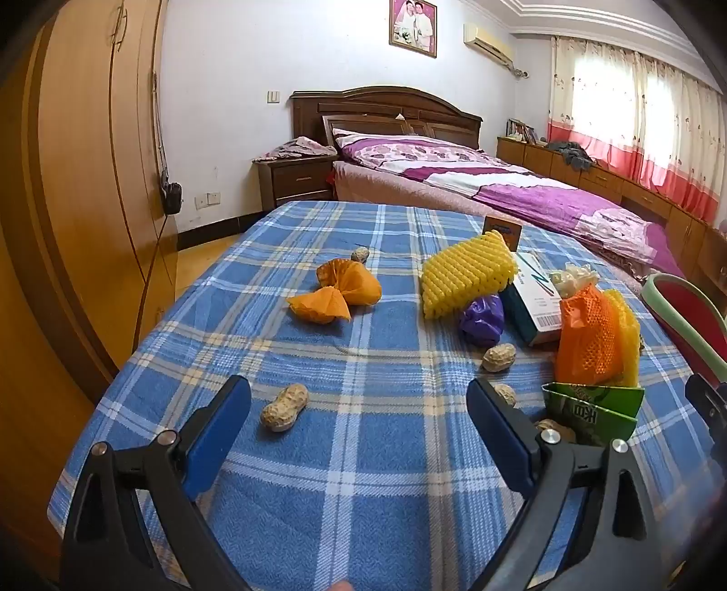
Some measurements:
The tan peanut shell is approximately 0.6 in in width.
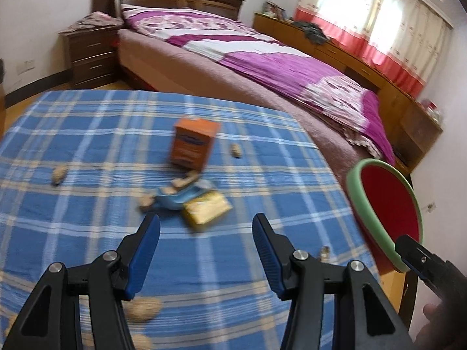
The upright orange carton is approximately 1.7 in in width.
